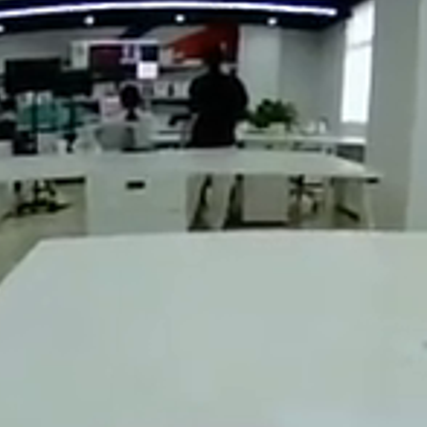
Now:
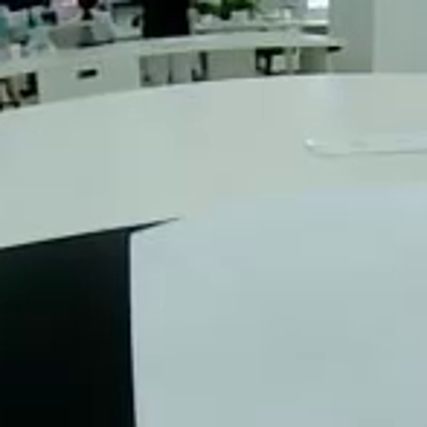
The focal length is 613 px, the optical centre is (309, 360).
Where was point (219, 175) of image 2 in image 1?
[317, 378]
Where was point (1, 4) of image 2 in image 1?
[46, 90]
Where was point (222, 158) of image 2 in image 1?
[313, 352]
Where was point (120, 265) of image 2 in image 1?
out of view
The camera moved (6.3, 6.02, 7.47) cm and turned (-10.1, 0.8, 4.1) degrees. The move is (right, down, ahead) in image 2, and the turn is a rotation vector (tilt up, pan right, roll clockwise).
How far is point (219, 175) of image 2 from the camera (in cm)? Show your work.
In image 1: (317, 378)
Lens distortion: too large to triangulate
Depth ≈ 43.0 cm
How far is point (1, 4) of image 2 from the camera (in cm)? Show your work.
In image 1: (46, 90)
Lens distortion: too large to triangulate
Depth ≈ 416.1 cm
